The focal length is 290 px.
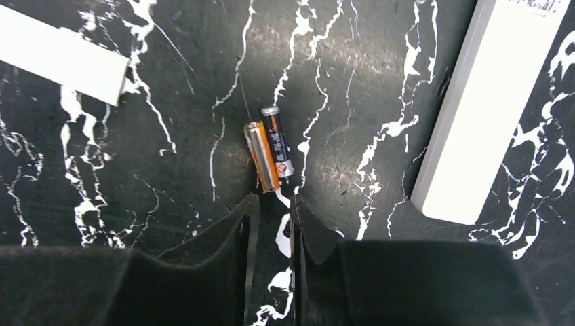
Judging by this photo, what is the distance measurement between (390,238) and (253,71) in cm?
14.0

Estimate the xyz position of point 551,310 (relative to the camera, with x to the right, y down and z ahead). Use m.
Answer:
(0.197, 0.108, 0.218)

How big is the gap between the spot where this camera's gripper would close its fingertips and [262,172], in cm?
3.3

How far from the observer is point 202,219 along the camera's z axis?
0.195m

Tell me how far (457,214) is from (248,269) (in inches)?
4.99

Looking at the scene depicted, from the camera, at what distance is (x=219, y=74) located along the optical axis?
0.556ft

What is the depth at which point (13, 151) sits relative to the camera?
18.1cm

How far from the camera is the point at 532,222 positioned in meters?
0.198

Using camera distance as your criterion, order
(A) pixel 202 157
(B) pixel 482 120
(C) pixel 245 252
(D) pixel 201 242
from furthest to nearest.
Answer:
(A) pixel 202 157 → (B) pixel 482 120 → (C) pixel 245 252 → (D) pixel 201 242

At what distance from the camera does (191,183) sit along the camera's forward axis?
18.8 cm

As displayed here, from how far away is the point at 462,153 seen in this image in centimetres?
16.3

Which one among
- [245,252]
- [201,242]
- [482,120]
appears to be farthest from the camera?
[482,120]

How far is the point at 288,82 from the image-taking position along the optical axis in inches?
6.73

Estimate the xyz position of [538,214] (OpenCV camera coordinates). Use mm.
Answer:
(169, 33, 196)

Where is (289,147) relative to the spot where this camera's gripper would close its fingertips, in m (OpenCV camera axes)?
(0.009, -0.029, 0.032)

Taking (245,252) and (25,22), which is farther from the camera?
(25,22)

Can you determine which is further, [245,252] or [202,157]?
[202,157]

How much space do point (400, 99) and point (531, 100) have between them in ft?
0.263

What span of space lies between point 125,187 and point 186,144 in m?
0.050

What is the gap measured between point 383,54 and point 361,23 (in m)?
0.021

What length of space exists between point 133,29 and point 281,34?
0.082m

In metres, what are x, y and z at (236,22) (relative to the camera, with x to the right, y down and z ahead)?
(-0.028, -0.079, 0.162)

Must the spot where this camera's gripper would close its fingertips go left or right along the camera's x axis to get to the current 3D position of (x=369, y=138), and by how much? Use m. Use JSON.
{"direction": "right", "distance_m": 0.058}

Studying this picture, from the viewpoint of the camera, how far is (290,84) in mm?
171

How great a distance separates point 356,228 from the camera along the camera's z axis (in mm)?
198

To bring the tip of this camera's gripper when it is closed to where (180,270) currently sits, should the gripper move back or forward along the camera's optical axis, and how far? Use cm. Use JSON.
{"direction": "back", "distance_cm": 10.5}

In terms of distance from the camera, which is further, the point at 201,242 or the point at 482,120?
the point at 482,120
